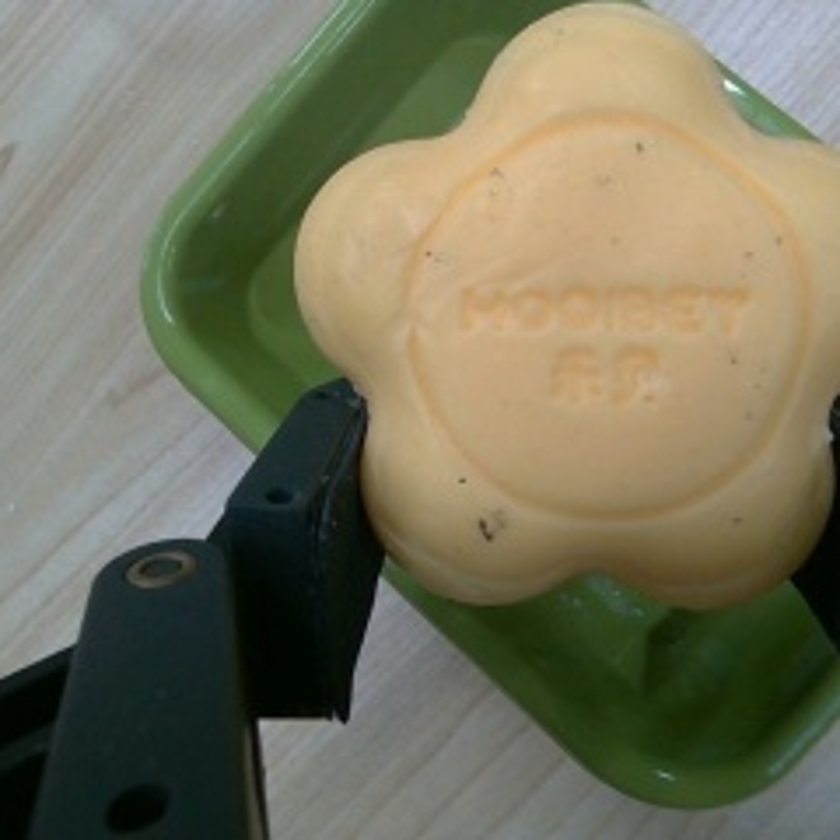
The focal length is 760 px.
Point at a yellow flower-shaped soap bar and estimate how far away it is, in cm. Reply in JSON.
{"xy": [603, 271], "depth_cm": 6.1}
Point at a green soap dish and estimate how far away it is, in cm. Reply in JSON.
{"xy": [687, 701], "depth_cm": 12.2}
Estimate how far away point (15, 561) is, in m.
0.163
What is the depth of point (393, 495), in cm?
6.8
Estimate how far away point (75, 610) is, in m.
0.161
